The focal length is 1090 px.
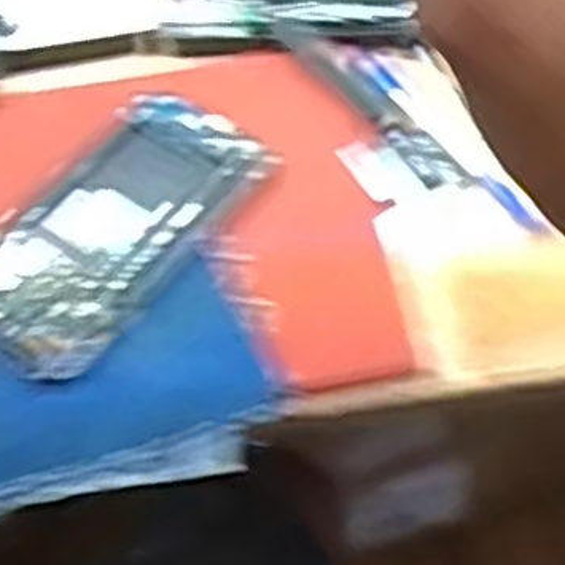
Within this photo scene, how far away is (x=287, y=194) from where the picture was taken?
0.52 meters

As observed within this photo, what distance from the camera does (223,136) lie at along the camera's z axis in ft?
1.75

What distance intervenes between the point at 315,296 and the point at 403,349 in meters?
0.05

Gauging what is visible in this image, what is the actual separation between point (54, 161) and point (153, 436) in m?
0.16

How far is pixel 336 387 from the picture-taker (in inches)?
18.22

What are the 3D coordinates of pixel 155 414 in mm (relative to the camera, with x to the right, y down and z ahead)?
(-52, 53, 455)

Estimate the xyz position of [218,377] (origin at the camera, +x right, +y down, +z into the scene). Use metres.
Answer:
(-0.026, 0.039, 0.462)

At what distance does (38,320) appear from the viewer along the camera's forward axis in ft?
1.58

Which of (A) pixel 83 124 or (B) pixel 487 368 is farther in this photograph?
(A) pixel 83 124

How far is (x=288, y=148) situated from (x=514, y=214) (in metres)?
0.12

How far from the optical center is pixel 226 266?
0.49 metres

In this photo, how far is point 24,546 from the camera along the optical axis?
993 mm

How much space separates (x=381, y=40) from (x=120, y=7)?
6.01 inches

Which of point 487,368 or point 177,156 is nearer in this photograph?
point 487,368

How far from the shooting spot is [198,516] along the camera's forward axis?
1003 mm

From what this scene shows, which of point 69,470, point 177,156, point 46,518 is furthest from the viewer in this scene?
point 46,518

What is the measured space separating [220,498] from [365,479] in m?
0.16

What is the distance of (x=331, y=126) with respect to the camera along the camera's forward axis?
0.54 metres

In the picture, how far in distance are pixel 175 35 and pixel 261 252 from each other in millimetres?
165

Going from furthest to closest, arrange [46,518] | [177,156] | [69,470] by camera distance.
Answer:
[46,518] > [177,156] > [69,470]

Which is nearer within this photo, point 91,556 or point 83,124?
point 83,124

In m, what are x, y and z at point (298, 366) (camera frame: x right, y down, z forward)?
(0.007, 0.035, 0.466)

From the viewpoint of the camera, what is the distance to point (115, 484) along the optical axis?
17.57 inches
